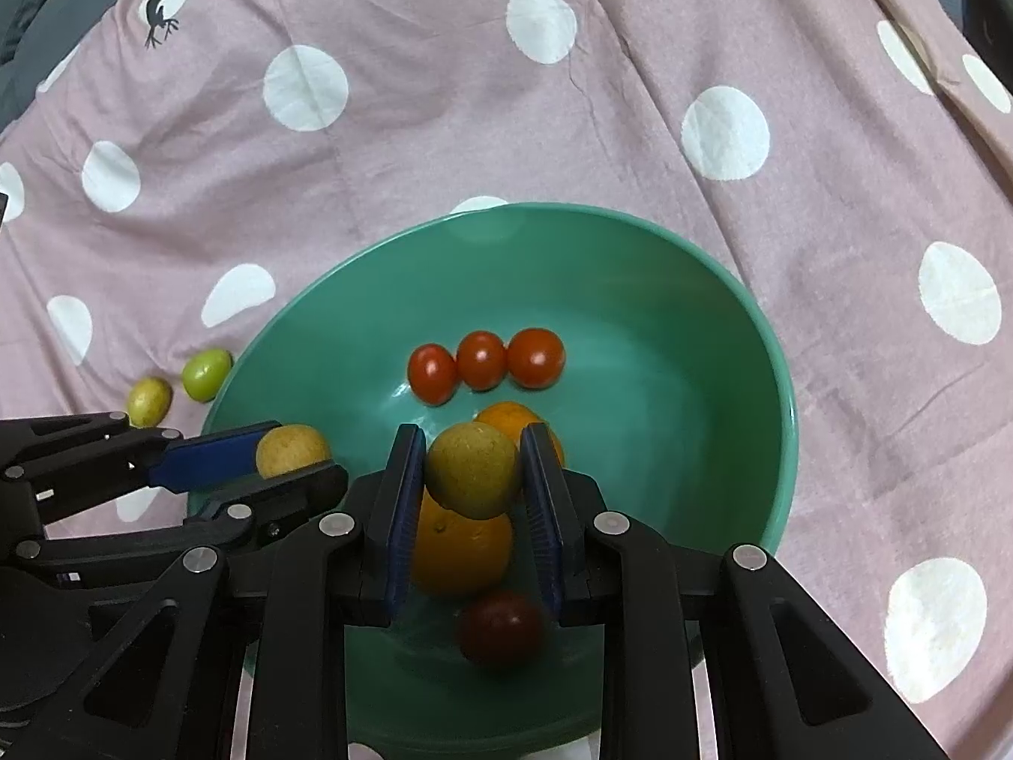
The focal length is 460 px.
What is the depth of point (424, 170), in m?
0.352
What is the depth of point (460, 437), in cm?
11.1
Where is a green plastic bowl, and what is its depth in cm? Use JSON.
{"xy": [670, 401], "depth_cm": 18.5}
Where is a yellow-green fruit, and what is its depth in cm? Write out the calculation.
Position in the image: (470, 476)
Edge pixels: (454, 511), (493, 427)
Apparent size = sqrt((493 - 454)^2 + (511 - 427)^2) = 93 px
Physical size: about 2.3 cm
Distance = focal length * physical size / apparent size = 460 * 2.3 / 93 = 11.4 cm
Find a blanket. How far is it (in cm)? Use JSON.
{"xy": [645, 11], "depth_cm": 27.8}
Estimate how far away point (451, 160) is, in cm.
35.1
